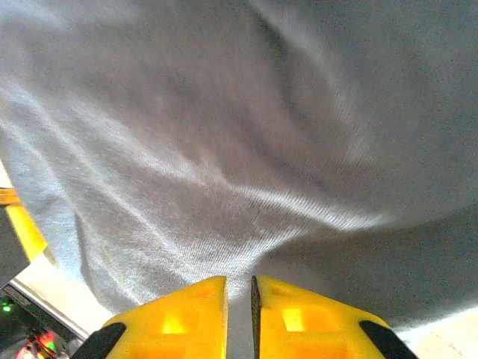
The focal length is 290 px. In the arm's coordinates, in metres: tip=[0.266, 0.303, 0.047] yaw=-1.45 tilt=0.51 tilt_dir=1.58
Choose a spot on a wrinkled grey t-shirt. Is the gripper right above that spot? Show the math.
Wrinkled grey t-shirt: at (190, 141)
Going straight down, the gripper lands at: (279, 237)
Offset right in the image ≈ -0.041 m
Offset up in the image ≈ 0.035 m
Image right, in the arm's axes = (cos(yaw), sin(yaw)) = (cos(-1.45), sin(-1.45)) = (0.121, -0.993)
Image up, in the arm's axes = (-sin(yaw), cos(yaw)) = (0.993, 0.121)
Move = offset right × image right + offset up × image up = -0.041 × (0.121, -0.993) + 0.035 × (0.993, 0.121) = (0.030, 0.045) m
Goal = tip + move = (0.266, 0.303) + (0.030, 0.045) = (0.296, 0.348) m
Distance to move = √(0.030² + 0.045²) = 0.054 m
Lined up (within 0.02 m)? 0.054 ≥ 0.02, so no
